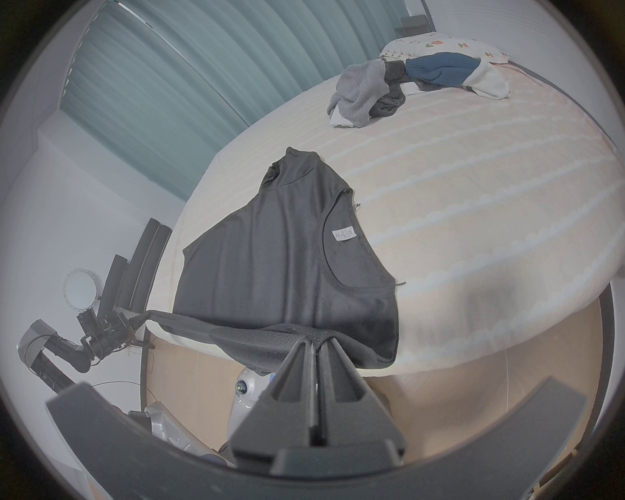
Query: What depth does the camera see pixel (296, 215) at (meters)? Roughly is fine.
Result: 0.31 m
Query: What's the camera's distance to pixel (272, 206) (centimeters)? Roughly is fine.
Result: 37 cm
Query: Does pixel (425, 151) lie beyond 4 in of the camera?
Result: yes
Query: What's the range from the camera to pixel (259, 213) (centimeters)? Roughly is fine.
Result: 38 cm
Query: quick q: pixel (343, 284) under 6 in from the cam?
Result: no
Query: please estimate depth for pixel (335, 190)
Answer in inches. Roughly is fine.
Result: 11 in
